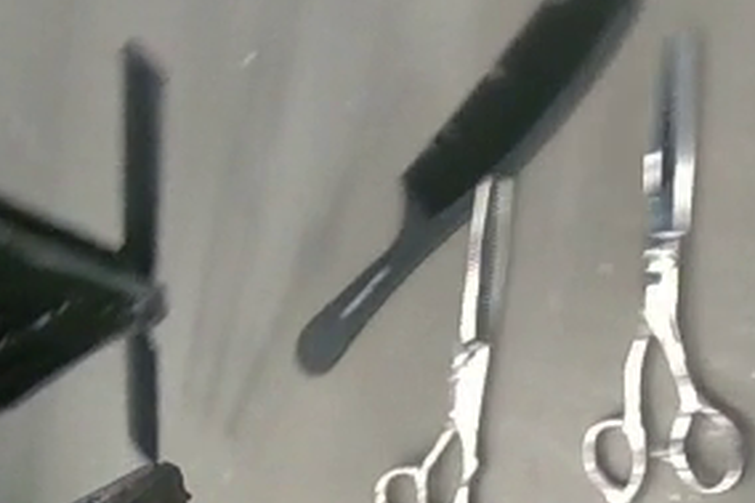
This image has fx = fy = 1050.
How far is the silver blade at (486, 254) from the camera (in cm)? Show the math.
Real size ≈ 5.9 cm
Endpoints: (478, 338), (495, 176)
Apparent size = √((495 - 478)² + (338 - 176)²) = 163 px
Distance = focal length · real size / apparent size = 1050 · 5.9 / 163 = 38.0 cm
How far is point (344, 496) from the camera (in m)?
0.43
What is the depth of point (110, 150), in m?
0.51
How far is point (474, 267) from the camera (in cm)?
38.3
